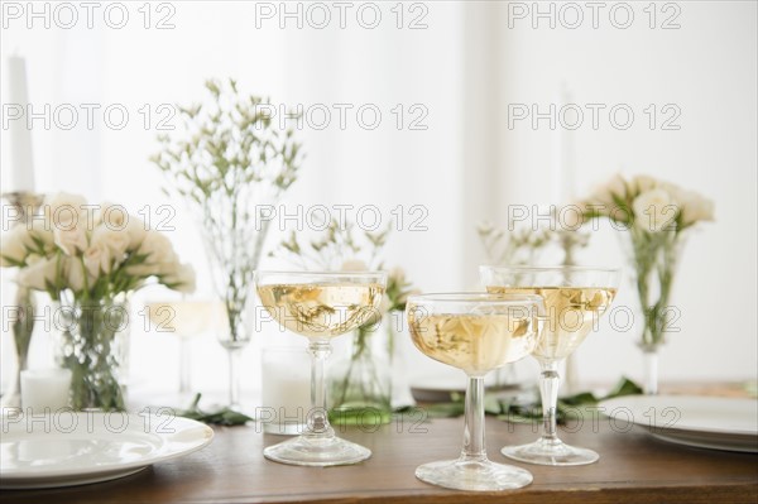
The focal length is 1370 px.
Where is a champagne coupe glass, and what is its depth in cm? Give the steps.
Pixel: (556, 340)
Endpoints: (551, 464), (559, 267)
Size in pixels = sqrt((559 - 551)**2 + (464 - 267)**2) = 197 px
Actual size ~ 15.9 cm
Distance from the camera = focal length * actual size / size in pixels = 1370 * 15.9 / 197 = 110.6 cm
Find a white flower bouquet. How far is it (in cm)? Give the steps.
Pixel: (651, 238)
Endpoints: (642, 176), (662, 341)
Size in pixels = sqrt((662 - 642)**2 + (341 - 176)**2) = 166 px
Actual size ~ 16.9 cm
Distance from the camera = focal length * actual size / size in pixels = 1370 * 16.9 / 166 = 139.5 cm
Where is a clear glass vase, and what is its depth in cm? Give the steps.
Pixel: (364, 378)
Endpoints: (351, 423), (385, 315)
Size in pixels = sqrt((385 - 351)**2 + (423 - 315)**2) = 113 px
Actual size ~ 10.6 cm
Distance from the camera = focal length * actual size / size in pixels = 1370 * 10.6 / 113 = 128.5 cm
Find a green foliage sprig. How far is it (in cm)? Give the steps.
Pixel: (230, 181)
Endpoints: (225, 85), (238, 337)
Size in pixels = sqrt((238 - 225)**2 + (337 - 85)**2) = 252 px
Actual size ~ 24.0 cm
Distance from the camera = focal length * actual size / size in pixels = 1370 * 24.0 / 252 = 130.5 cm
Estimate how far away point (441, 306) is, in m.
1.01
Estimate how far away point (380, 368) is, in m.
1.28
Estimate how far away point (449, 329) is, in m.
1.01
